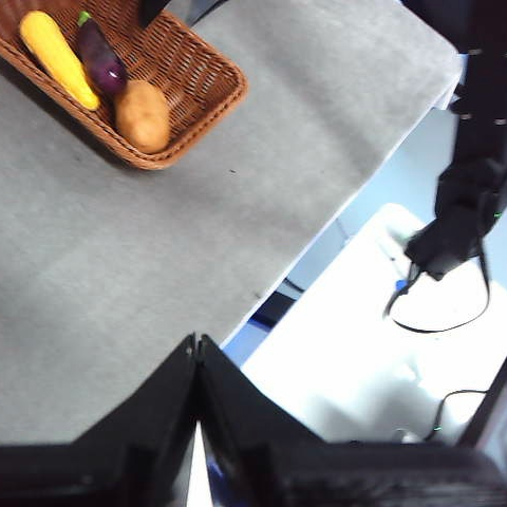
Query: What's the distance from my viewpoint to the brown potato?
1: 100.0cm 2: 51.3cm
Result: 2
Query: How wide does the brown potato measure?
1: 3.7cm 2: 6.0cm
Result: 2
Query: Please work out how wide the purple eggplant is.
1: 3.7cm 2: 2.0cm
Result: 1
Query: The purple eggplant is how far from the camera?
1: 36.8cm 2: 72.6cm 3: 51.7cm 4: 26.2cm
Result: 3
Query: Estimate how far from the lens the yellow corn is.
1: 52.2cm 2: 102.5cm
Result: 1
